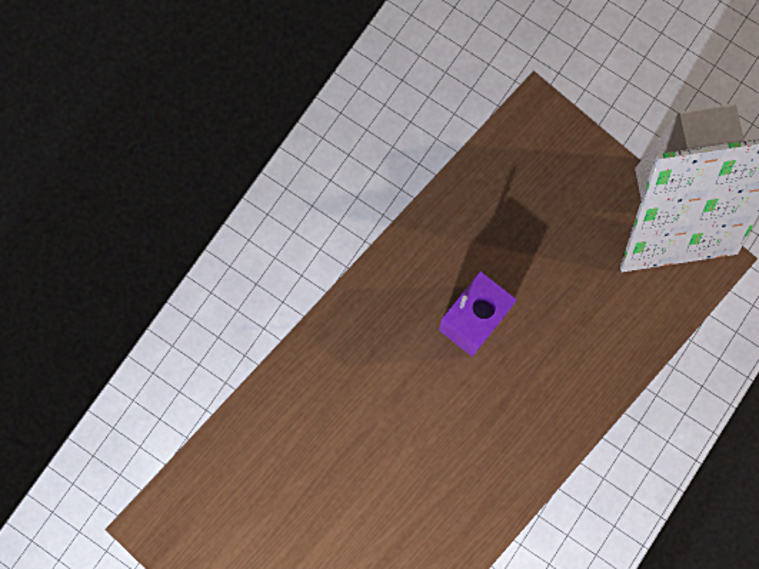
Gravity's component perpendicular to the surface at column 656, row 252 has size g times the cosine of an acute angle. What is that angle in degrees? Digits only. 71
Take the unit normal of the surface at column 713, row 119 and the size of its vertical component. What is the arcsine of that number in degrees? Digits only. 90
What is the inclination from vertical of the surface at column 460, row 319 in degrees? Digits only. 89
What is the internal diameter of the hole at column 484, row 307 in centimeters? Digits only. 2
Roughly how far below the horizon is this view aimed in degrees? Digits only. 78
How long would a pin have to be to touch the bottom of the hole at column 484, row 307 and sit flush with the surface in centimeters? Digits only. 3
